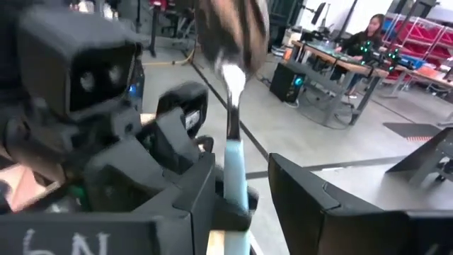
gripper tip distance to the light blue handle ... 1.1 centimeters
